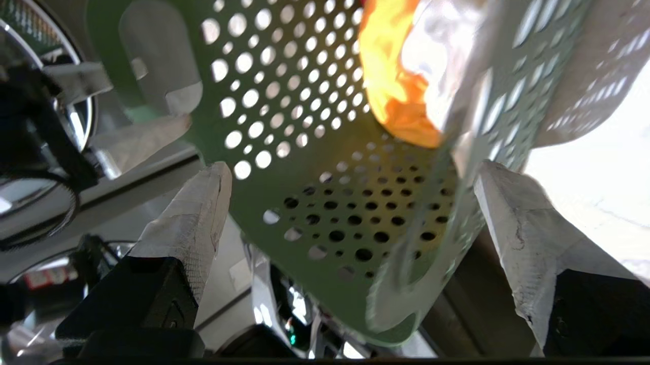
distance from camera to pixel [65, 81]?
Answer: 28.1 centimeters
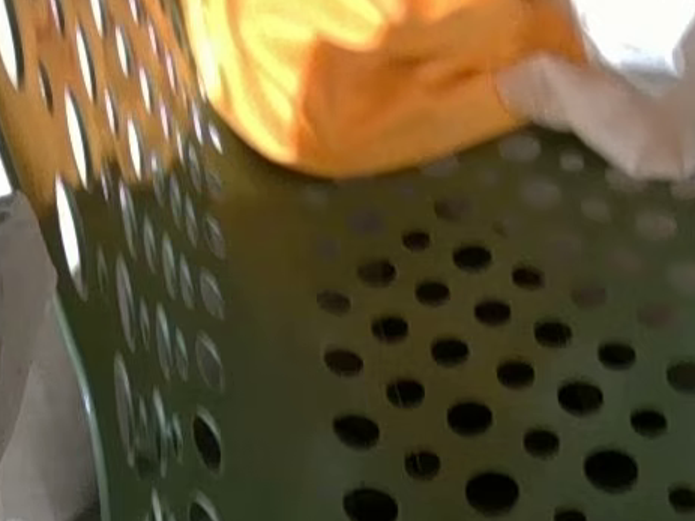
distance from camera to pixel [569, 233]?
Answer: 37.7 centimeters
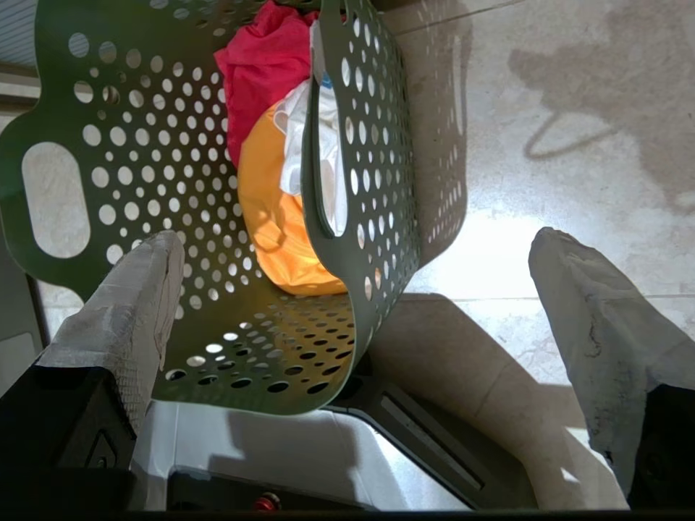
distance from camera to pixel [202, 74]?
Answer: 54.6 centimeters
